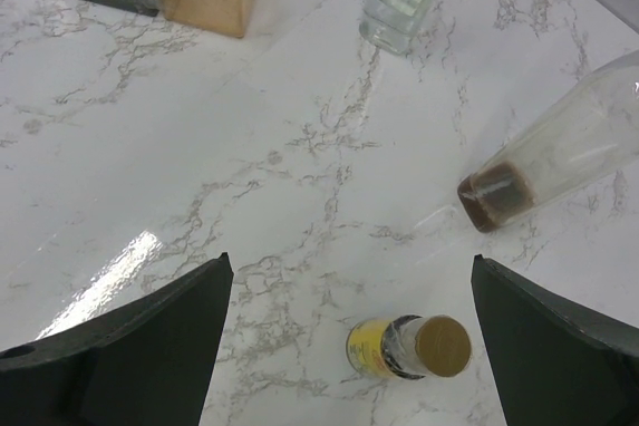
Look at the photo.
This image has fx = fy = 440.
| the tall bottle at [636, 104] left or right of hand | right |
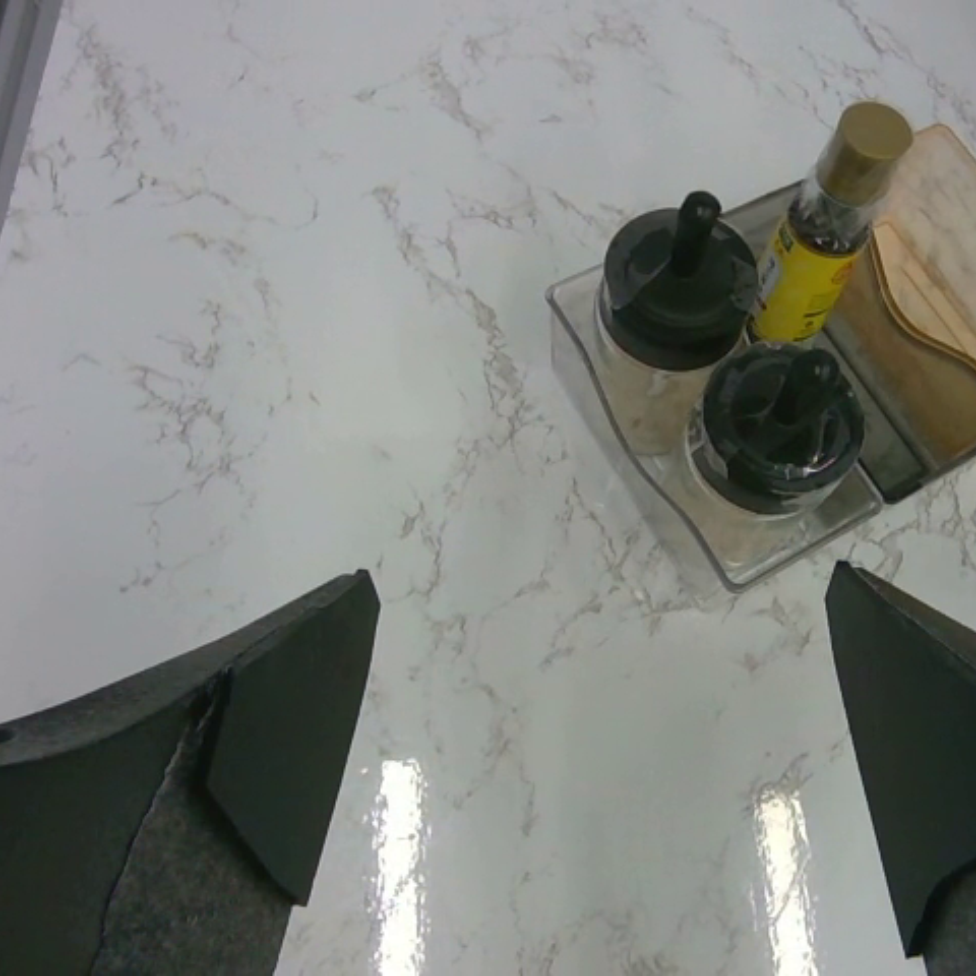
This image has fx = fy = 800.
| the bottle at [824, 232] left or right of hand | right |
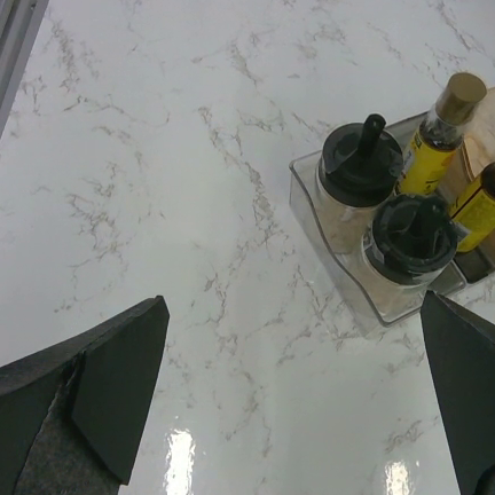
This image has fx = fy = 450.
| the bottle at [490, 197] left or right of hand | right |
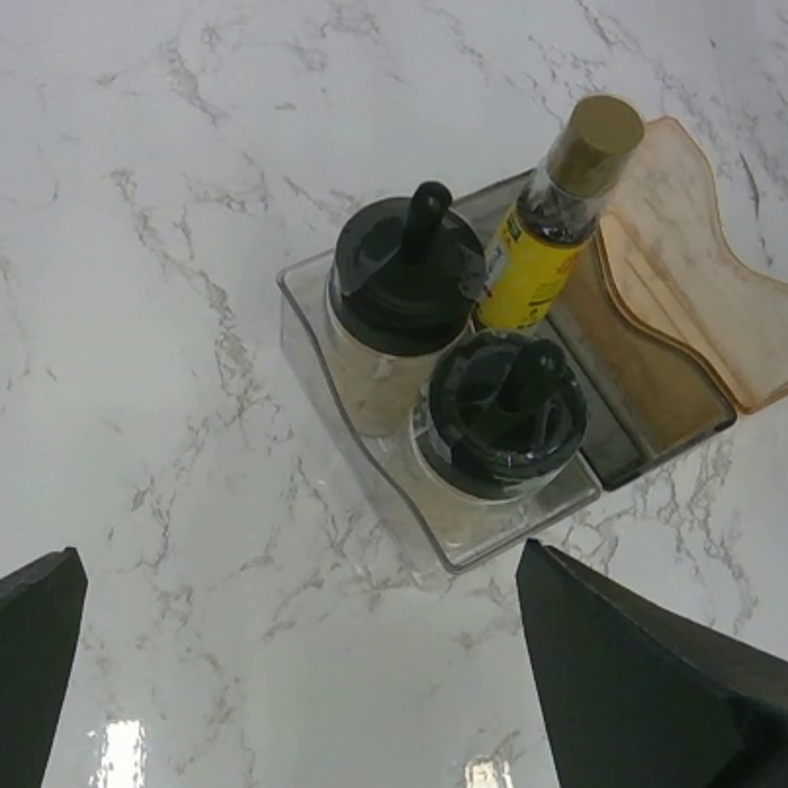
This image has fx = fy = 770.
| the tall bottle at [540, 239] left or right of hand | right |
